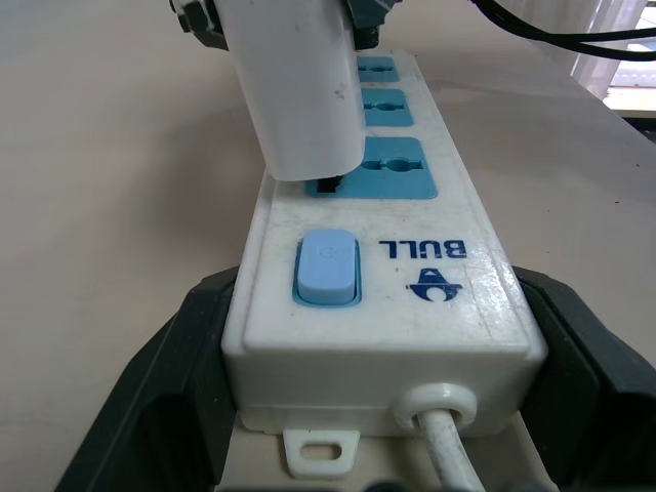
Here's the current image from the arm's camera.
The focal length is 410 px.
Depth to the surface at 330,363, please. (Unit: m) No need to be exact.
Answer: Approx. 0.07 m
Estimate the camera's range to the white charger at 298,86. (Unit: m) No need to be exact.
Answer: Approx. 0.08 m
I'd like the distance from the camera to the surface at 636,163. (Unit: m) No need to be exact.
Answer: Approx. 0.18 m
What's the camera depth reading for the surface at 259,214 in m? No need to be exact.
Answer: Approx. 0.10 m
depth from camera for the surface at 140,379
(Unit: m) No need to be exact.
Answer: Approx. 0.06 m
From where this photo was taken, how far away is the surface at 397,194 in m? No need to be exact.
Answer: Approx. 0.10 m
